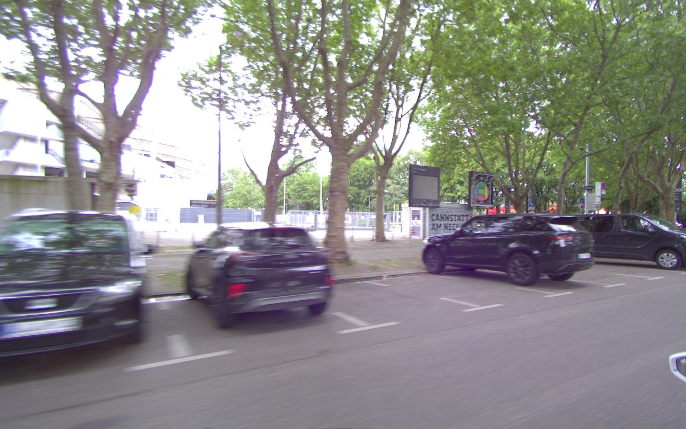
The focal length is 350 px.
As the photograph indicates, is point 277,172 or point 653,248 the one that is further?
point 277,172

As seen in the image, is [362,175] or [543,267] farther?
[362,175]

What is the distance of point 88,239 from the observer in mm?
6317

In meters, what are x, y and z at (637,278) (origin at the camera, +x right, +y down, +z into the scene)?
(7.85, 1.58, 9.45)

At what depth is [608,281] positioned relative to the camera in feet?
29.1

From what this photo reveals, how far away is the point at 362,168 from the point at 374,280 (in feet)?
186

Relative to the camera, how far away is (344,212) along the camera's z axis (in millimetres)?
12053

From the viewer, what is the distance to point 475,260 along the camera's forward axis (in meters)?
10.0

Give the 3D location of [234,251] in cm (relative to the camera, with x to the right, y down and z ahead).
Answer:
(-155, 46, 490)

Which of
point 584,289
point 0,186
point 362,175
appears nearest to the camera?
point 584,289

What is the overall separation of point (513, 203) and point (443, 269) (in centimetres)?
2018

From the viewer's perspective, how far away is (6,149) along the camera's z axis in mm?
61118

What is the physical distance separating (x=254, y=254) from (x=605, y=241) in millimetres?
13851

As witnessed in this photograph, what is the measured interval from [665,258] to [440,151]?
22992 mm

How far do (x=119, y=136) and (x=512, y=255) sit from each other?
15150mm

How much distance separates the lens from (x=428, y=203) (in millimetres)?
25293

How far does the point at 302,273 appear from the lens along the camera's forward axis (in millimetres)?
5185

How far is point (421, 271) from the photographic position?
11.2m

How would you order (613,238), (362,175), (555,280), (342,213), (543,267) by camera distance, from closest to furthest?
(543,267), (555,280), (342,213), (613,238), (362,175)

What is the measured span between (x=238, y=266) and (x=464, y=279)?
6.45 meters

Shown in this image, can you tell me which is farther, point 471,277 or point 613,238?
point 613,238

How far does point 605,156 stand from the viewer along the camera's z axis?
42.3 meters

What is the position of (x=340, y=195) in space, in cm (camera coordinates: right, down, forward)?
(-18, -69, 1169)
